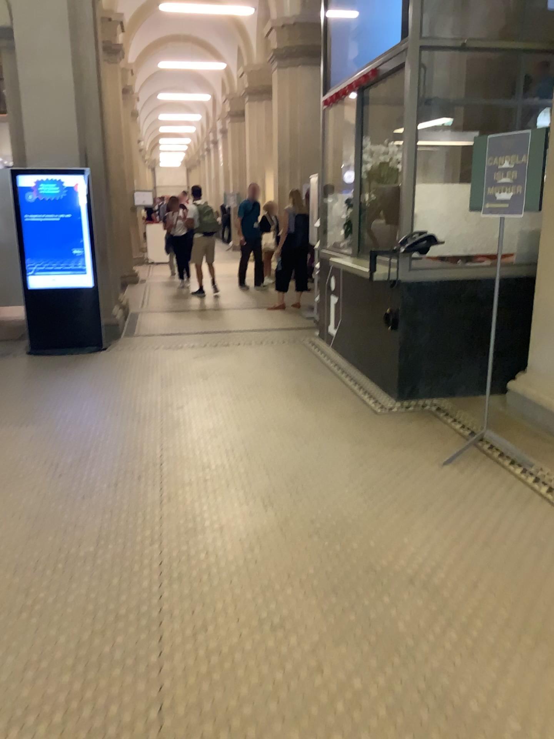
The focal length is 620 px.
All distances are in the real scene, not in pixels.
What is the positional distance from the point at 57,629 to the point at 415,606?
51.0 inches

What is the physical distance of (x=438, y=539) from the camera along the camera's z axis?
8.99 feet

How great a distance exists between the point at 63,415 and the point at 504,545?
303 centimetres

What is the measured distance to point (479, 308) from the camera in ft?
15.2

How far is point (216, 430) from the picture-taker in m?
4.07

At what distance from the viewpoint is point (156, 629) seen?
218 centimetres

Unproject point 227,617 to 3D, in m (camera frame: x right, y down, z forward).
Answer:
(-0.17, 0.93, 2.24)

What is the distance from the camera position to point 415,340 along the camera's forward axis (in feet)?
15.2

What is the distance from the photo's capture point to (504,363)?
15.6ft

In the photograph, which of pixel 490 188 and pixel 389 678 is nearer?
pixel 389 678

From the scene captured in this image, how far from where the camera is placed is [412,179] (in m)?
4.39

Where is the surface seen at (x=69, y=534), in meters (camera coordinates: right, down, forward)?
(-0.94, 0.79, 2.81)

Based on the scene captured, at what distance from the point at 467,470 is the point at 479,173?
162 centimetres

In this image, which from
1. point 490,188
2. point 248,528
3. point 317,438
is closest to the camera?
point 248,528

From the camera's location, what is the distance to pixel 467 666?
200cm

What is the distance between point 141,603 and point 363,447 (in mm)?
1840

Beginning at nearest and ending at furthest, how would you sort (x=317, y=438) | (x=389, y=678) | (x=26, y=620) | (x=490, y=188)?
(x=389, y=678), (x=26, y=620), (x=490, y=188), (x=317, y=438)

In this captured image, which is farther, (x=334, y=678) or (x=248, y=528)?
(x=248, y=528)

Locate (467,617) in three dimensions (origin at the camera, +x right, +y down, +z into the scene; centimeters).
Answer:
(69, 93, 223)

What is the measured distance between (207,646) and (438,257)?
130 inches

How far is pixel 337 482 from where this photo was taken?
3.32 m

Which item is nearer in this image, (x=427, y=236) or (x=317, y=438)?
(x=317, y=438)

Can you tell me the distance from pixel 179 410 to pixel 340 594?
7.69 ft
